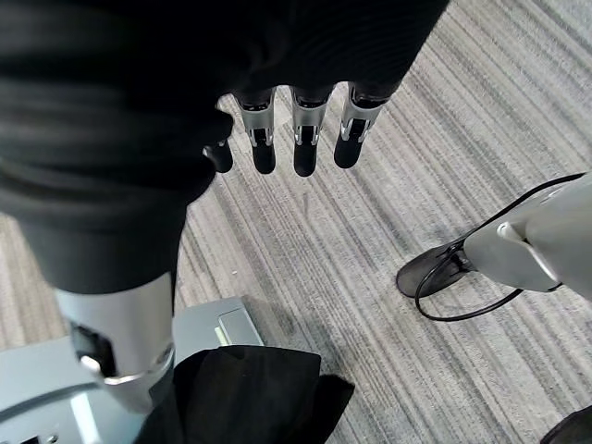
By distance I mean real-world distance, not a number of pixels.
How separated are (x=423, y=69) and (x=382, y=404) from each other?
623 millimetres

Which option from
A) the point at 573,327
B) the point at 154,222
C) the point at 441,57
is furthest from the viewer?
the point at 441,57

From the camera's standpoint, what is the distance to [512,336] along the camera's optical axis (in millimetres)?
466

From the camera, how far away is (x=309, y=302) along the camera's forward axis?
22.10 inches

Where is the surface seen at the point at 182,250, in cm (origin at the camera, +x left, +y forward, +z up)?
(22.8, 66.3, -3.3)

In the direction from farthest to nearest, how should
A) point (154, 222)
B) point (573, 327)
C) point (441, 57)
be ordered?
1. point (441, 57)
2. point (573, 327)
3. point (154, 222)

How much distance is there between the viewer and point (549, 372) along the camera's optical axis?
44.8 cm

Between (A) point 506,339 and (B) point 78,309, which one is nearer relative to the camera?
(B) point 78,309

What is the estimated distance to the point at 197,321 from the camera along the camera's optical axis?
17.76 inches

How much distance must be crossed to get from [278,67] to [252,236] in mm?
542

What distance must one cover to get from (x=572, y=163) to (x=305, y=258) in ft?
1.55

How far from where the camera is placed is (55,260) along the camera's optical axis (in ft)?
0.20

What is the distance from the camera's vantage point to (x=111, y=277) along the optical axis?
6.6 centimetres

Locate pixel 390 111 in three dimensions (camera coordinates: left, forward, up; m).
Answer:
(-0.211, 0.568, 0.242)

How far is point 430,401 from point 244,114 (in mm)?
547

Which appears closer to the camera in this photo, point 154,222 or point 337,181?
point 154,222

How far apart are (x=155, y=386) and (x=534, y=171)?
62.8 centimetres

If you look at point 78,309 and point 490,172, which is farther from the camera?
point 490,172

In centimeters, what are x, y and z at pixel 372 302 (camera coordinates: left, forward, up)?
(-16.4, 53.0, -12.1)

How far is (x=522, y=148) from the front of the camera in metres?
0.50

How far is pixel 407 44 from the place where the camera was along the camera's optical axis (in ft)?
0.26

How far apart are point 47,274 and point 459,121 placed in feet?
2.10

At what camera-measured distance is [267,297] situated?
1.925 ft
